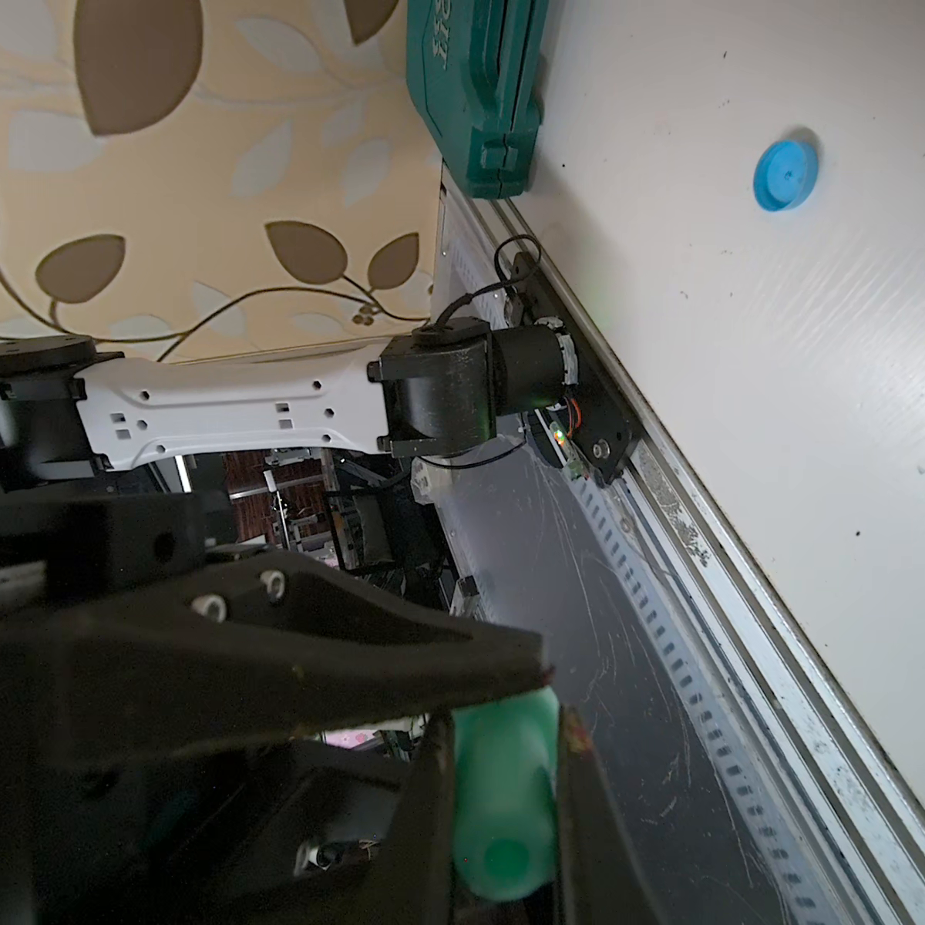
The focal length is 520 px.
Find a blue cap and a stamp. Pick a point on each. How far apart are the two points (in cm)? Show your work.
Blue cap: pixel (784, 175), depth ≈ 21.2 cm
Stamp: pixel (506, 792), depth ≈ 8.2 cm
Offset across the image ≈ 19.3 cm
Depth offset = 21.2 - 8.2 = 13.0 cm
Total distance = √(offset across the image² + depth offset²) = √(19.3² + 13.0²) = 23.3 cm
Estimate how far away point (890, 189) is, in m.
0.18
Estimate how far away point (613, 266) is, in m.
0.32
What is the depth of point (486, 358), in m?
0.35
